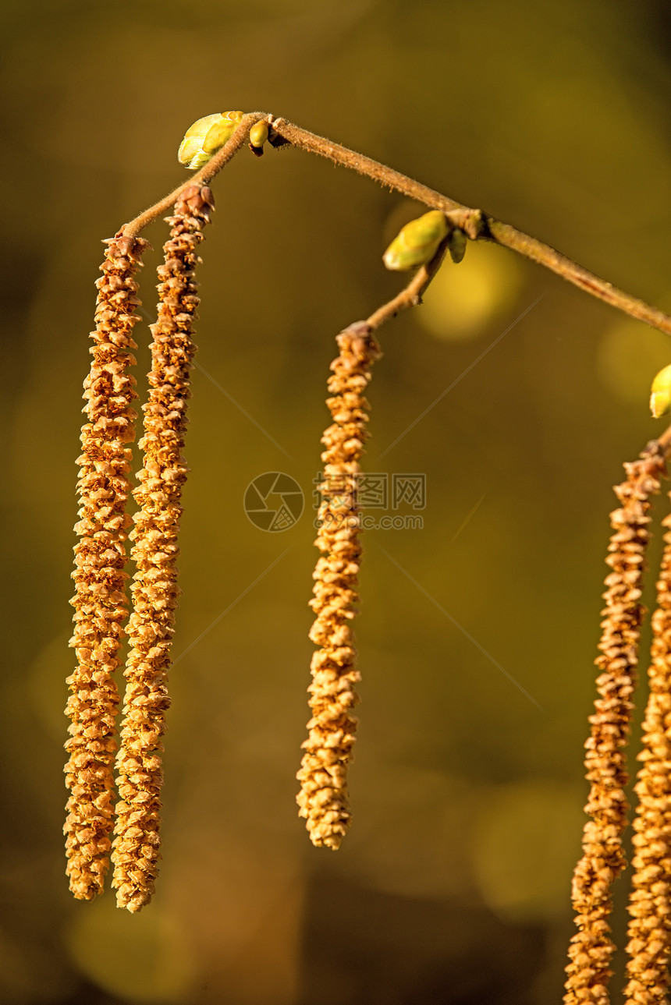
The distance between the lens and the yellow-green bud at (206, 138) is 4.2 in.
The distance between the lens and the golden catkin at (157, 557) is 3.9 in.
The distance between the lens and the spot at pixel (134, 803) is 3.9 in.
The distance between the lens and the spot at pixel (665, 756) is 3.8 in.
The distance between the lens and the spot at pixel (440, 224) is 3.8 in.
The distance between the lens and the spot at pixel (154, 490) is 3.9 in.
